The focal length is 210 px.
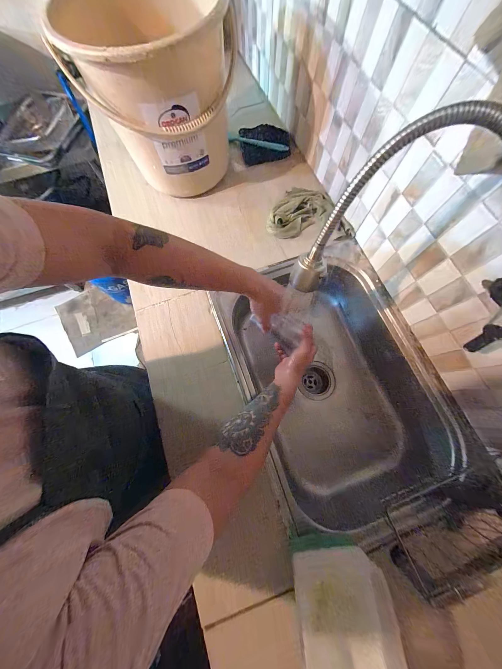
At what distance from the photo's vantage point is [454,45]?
262mm

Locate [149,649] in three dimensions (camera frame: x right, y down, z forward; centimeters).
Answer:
(-7.9, 24.7, 16.5)

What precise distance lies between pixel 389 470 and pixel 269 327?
0.428 meters

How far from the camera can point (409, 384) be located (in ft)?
1.815

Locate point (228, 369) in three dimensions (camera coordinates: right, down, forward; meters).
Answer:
(-0.051, 0.079, 0.468)

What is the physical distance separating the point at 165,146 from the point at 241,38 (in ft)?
2.214

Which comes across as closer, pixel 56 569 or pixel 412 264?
pixel 56 569

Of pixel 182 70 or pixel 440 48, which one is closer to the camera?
pixel 440 48

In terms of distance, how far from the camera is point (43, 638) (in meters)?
0.126

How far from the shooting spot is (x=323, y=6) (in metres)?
0.398

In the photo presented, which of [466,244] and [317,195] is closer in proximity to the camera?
[466,244]

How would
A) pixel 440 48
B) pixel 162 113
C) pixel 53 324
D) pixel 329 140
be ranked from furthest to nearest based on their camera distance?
pixel 53 324, pixel 329 140, pixel 162 113, pixel 440 48

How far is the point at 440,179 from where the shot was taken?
0.323 m

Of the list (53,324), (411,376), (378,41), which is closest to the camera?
(378,41)

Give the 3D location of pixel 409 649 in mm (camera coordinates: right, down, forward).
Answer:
(253, 502, 337)

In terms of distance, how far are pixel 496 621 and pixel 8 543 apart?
2.778ft

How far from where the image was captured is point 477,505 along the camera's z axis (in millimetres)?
356

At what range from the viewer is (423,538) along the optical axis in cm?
35.2

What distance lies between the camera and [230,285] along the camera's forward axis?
14.17 inches

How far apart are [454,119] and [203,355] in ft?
1.564

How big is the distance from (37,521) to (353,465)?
576mm

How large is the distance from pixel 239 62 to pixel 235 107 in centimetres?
25.1

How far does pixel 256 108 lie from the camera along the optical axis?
2.234 ft
